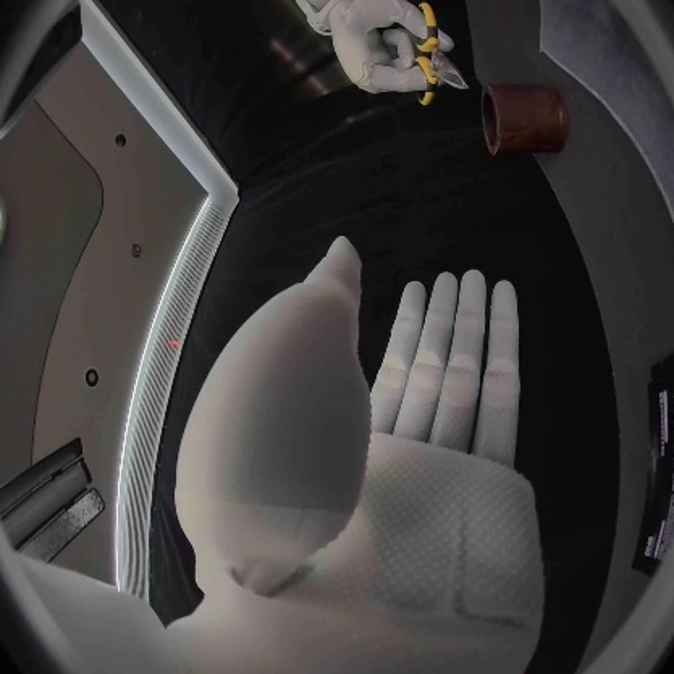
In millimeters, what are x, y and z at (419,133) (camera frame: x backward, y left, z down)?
(-812, -389, -771)

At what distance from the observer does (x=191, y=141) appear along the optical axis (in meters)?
0.98

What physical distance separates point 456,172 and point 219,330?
123.2 centimetres

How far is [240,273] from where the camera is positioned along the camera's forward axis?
3.611ft

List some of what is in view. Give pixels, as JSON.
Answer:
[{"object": "cup", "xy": [522, 117]}, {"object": "scissors", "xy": [427, 68]}, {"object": "palm", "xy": [422, 471]}]

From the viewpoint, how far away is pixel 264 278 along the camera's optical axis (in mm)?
983

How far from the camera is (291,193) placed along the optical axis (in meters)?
1.13

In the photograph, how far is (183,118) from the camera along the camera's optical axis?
87.0cm

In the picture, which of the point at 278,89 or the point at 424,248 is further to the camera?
the point at 278,89

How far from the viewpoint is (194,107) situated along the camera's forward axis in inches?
36.44

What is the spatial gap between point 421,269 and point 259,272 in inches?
29.69

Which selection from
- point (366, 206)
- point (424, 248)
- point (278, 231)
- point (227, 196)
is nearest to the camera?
point (424, 248)

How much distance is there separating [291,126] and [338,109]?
12.50 inches

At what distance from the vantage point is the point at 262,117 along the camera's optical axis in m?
1.06

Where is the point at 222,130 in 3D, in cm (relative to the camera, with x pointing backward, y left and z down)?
(-109.4, 78.5, -110.5)

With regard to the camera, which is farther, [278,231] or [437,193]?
[278,231]

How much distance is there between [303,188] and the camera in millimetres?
1090

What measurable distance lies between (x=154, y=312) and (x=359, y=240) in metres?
1.20
